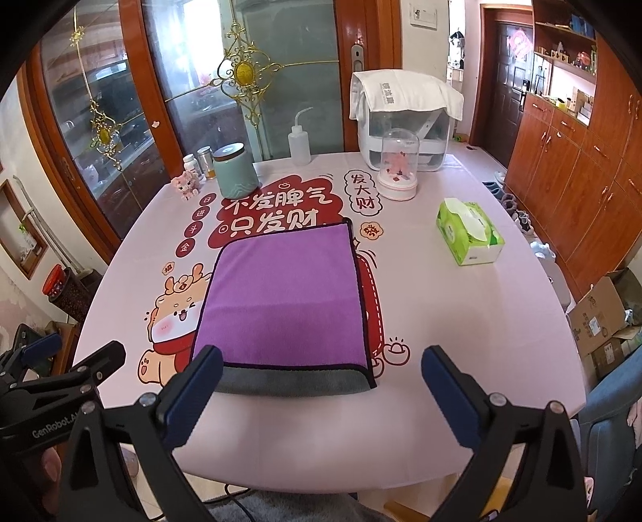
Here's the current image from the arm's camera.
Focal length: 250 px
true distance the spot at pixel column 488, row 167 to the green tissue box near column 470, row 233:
2593 millimetres
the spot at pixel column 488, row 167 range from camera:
2087 millimetres
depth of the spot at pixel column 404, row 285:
420 millimetres
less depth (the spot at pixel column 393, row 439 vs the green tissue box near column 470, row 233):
the spot at pixel column 393, row 439
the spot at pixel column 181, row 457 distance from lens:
255 millimetres
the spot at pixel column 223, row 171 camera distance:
564 millimetres
